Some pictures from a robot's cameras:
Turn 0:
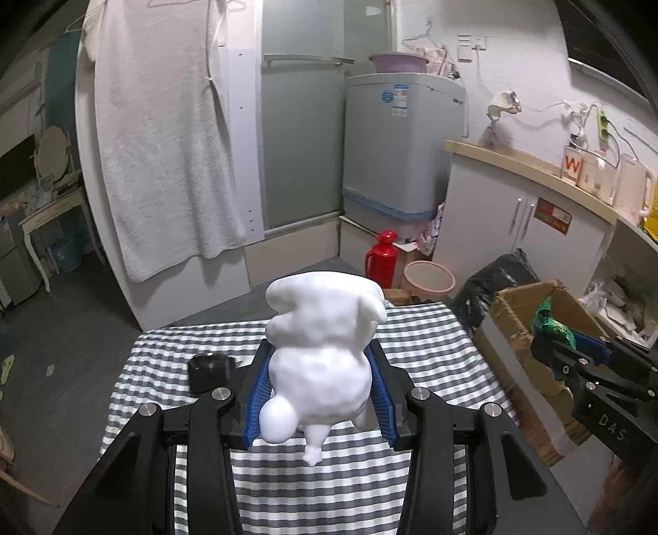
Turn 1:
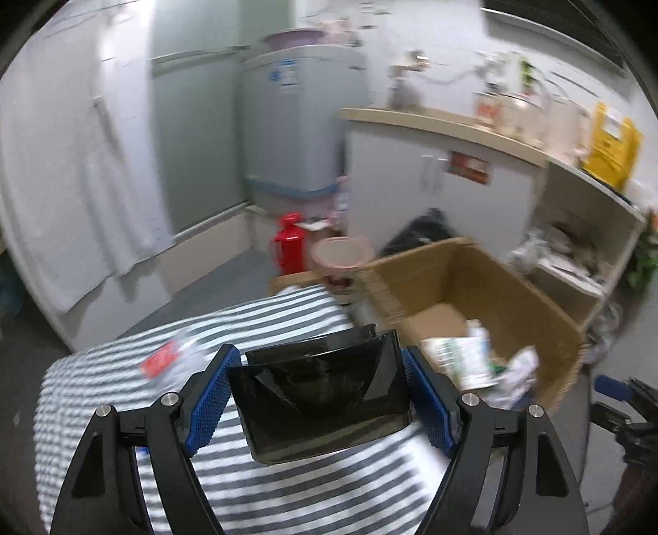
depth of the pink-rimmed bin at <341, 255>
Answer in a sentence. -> Relative to the camera, the pink-rimmed bin at <341, 255> sits at a depth of 1.067m.
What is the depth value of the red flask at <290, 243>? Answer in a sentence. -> Looking through the camera, the red flask at <290, 243> is about 1.029m away.
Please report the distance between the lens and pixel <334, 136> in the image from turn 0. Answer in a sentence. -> Along the camera's viewing axis, pixel <334, 136> in the image from turn 0 is 1.155m out.
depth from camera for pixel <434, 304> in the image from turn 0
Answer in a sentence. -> Pixel <434, 304> in the image from turn 0 lies at roughly 0.442m from the camera.
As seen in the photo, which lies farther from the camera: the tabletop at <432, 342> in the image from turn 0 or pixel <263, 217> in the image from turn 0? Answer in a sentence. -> Ranking the tabletop at <432, 342> in the image from turn 0 and pixel <263, 217> in the image from turn 0 by depth, the farther comes out as pixel <263, 217> in the image from turn 0.
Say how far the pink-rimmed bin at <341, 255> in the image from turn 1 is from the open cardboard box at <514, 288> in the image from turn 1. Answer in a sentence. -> Measured point to point, the pink-rimmed bin at <341, 255> in the image from turn 1 and the open cardboard box at <514, 288> in the image from turn 1 are 0.800m apart.
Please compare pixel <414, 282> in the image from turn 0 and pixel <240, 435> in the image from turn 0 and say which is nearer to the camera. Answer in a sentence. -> Of pixel <414, 282> in the image from turn 0 and pixel <240, 435> in the image from turn 0, the shallower in depth is pixel <240, 435> in the image from turn 0.
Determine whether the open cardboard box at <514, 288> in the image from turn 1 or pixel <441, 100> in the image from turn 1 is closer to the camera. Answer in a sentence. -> Looking at the open cardboard box at <514, 288> in the image from turn 1 and pixel <441, 100> in the image from turn 1, what sits nearer the lens is the open cardboard box at <514, 288> in the image from turn 1.
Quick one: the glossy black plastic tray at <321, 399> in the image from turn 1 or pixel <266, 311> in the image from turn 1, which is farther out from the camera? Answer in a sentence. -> Of pixel <266, 311> in the image from turn 1 and the glossy black plastic tray at <321, 399> in the image from turn 1, the one with the larger depth is pixel <266, 311> in the image from turn 1.
